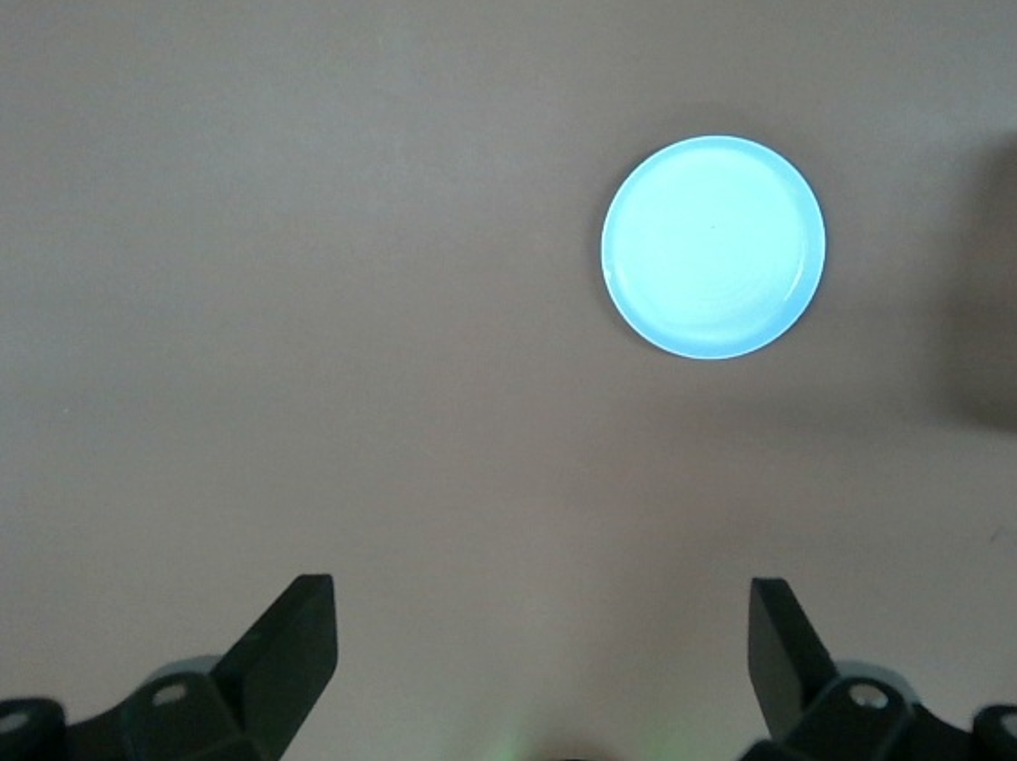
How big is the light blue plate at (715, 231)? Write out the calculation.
Real size ≈ 18.3 cm
Opposite edges: (713, 136), (713, 357)
Size in the image = 357 - 136 = 221 px
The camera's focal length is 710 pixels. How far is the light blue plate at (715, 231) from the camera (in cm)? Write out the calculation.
Distance = focal length * real size / size in the image = 710 * 18.3 / 221 = 58.8 cm
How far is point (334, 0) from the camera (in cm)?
57.9
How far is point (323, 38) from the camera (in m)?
0.585
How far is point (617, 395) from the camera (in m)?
0.632
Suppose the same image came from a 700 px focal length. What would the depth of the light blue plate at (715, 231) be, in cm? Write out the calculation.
Distance = focal length * real size / size in the image = 700 * 18.3 / 221 = 58.0 cm
